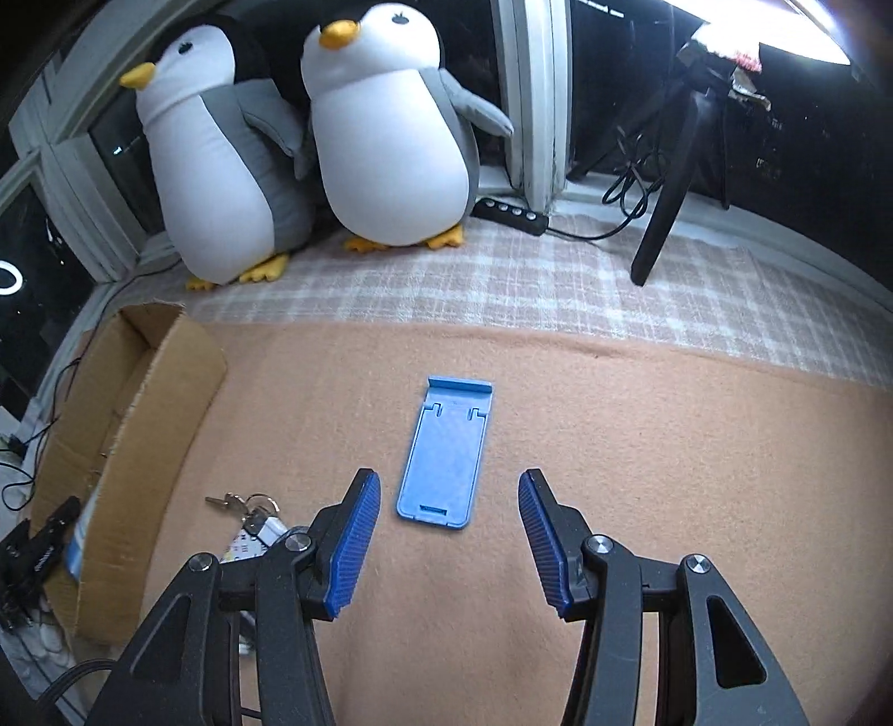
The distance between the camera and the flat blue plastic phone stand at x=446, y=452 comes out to 171 mm.
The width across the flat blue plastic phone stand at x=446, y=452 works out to 37 mm.
